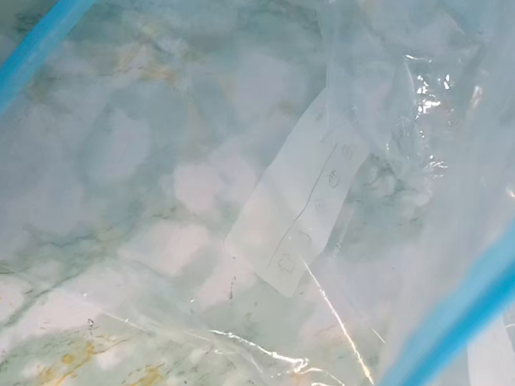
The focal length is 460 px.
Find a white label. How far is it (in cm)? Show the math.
Pixel: (285, 222)
Edges: (267, 169), (337, 216)
Size in pixels = √((337 - 267)² + (216 - 169)²) = 84 px
Real size ≈ 5.5 cm
Depth = focal length × real size / size in pixels = 460 × 5.5 / 84 = 30.1 cm
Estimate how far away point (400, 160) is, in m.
0.330
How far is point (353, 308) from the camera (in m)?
0.293
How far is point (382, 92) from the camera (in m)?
0.330
